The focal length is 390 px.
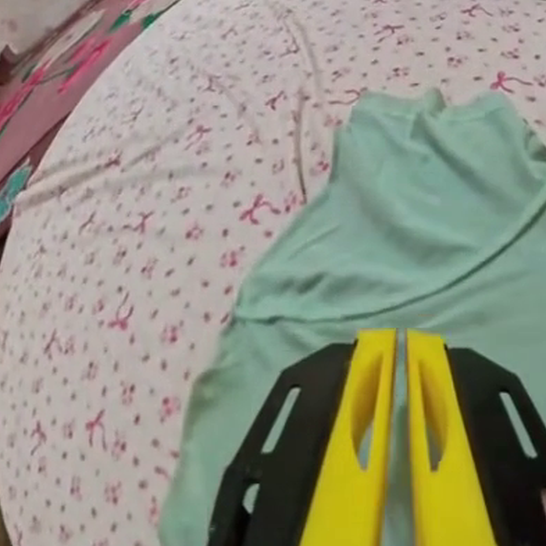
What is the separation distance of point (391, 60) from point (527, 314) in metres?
0.231

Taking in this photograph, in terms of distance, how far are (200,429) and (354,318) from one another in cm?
10.6

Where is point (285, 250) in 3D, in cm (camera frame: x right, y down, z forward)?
(0.7, -1.3, 23.6)

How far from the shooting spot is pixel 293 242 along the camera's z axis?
9.31 inches

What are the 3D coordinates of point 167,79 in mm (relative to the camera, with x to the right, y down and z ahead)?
(-132, -220, 435)

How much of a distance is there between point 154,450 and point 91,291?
15.2cm

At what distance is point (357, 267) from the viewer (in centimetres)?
20.8

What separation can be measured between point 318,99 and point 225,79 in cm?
12.6

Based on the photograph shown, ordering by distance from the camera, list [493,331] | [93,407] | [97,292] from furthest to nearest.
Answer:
[97,292]
[93,407]
[493,331]

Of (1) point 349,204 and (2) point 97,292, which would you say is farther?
(2) point 97,292

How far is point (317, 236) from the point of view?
0.754 ft

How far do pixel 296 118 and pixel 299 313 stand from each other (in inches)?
6.14

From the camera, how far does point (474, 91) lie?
0.233 metres

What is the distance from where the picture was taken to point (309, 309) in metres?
0.211

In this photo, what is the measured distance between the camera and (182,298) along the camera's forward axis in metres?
0.260

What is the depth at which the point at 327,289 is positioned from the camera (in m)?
0.211

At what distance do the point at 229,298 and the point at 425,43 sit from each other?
24.8 centimetres

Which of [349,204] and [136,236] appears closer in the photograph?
[349,204]

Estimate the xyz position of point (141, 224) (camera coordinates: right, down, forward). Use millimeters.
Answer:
(-107, -40, 317)

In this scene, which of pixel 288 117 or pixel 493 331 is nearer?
pixel 493 331

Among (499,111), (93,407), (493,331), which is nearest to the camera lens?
(493,331)

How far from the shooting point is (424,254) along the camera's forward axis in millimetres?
194

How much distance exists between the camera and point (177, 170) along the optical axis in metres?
0.329
